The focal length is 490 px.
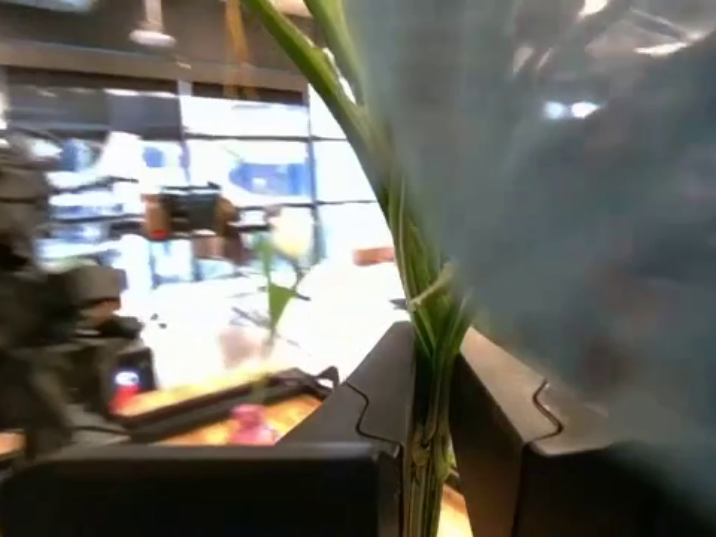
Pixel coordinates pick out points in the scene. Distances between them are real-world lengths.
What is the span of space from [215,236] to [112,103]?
139.4 centimetres

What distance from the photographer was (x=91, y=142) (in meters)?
4.142

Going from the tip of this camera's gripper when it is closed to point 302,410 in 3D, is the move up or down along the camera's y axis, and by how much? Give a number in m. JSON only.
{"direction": "down", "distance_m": 0.205}

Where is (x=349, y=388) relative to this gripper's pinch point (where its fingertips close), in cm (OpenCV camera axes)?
(-1.9, 0.1, -3.5)

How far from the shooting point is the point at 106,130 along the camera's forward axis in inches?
164.98

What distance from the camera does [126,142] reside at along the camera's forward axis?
168.40 inches

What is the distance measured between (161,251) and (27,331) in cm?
391.5

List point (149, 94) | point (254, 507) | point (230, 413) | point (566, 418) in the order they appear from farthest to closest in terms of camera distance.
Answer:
point (149, 94) → point (230, 413) → point (566, 418) → point (254, 507)

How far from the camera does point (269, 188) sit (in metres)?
4.891

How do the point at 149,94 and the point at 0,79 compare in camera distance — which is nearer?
the point at 0,79

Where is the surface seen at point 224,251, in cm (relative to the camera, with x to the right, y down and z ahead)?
(-116.8, -15.4, 436.8)

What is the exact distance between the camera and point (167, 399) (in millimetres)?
806

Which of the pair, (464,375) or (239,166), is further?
(239,166)

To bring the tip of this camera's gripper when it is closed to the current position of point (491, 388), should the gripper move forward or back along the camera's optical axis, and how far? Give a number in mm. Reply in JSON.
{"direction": "back", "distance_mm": 36}

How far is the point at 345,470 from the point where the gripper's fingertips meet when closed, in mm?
76

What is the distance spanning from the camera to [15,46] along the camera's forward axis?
12.311ft

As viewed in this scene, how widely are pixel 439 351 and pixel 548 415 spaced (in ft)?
0.099

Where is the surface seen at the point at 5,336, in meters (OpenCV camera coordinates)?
(-0.286, 0.055, 0.412)

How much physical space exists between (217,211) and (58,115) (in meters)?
1.417

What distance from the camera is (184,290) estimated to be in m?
4.227

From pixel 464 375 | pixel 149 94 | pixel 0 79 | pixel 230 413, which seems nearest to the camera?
pixel 464 375

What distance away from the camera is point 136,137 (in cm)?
431.5

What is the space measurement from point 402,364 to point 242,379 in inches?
32.74

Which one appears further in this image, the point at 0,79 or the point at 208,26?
the point at 208,26

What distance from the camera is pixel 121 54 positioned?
13.450 ft

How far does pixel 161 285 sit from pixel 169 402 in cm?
359.8

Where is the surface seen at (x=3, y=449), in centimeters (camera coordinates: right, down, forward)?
(-48.3, 24.8, 69.4)
